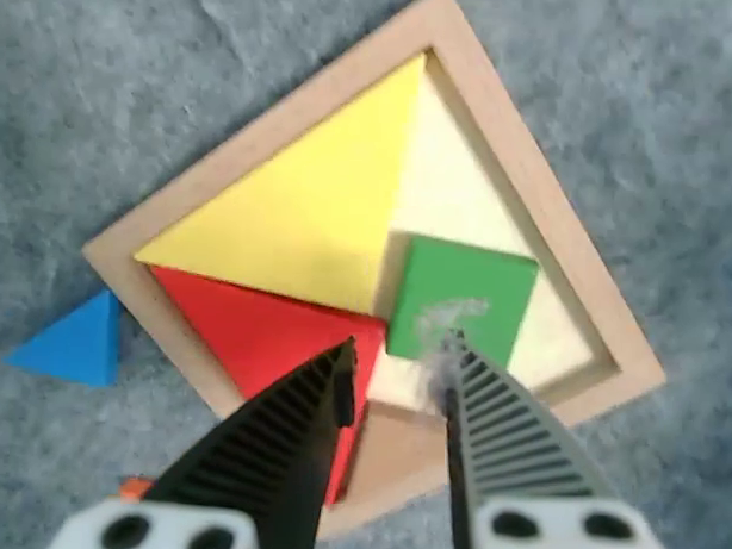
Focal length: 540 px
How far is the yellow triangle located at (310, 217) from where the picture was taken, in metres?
0.144 metres
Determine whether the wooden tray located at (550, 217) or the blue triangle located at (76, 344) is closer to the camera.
the wooden tray
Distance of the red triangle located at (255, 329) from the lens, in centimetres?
15.7 centimetres
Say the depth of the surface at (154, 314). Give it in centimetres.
15.9 centimetres
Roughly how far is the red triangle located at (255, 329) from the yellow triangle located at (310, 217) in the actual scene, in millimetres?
38 millimetres
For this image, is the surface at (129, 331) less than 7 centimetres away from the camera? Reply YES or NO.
NO
